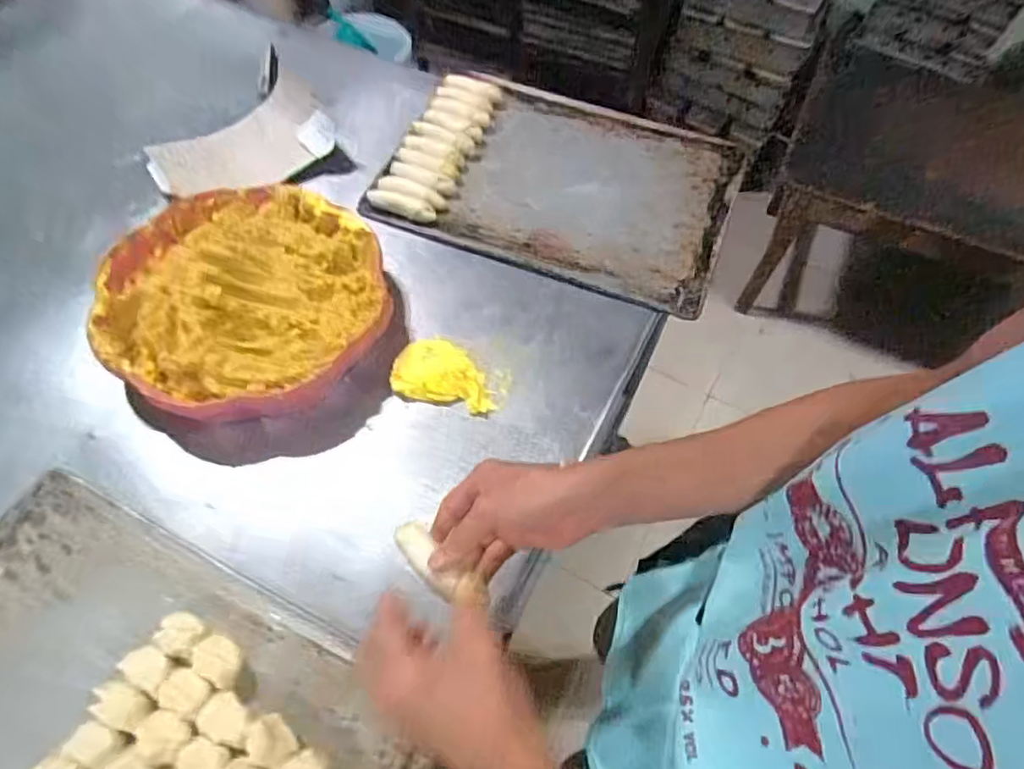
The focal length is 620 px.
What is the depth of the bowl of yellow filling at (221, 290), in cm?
67.3
